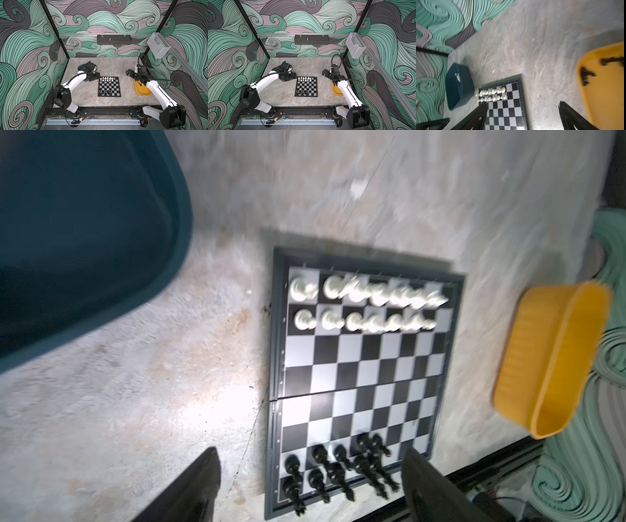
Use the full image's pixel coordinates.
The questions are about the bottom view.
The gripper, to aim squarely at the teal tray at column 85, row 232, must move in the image up.
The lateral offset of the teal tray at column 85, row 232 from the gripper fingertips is 14.2 cm to the left.
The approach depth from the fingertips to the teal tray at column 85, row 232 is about 9.5 cm.
